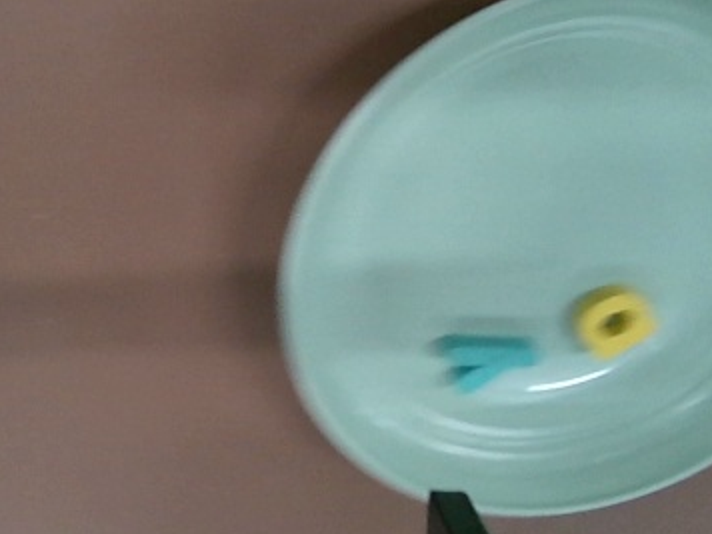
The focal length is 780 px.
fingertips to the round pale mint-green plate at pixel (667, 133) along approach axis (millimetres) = 94
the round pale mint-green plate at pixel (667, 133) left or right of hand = right
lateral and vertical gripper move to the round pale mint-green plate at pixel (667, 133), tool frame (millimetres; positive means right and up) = [145, 79]
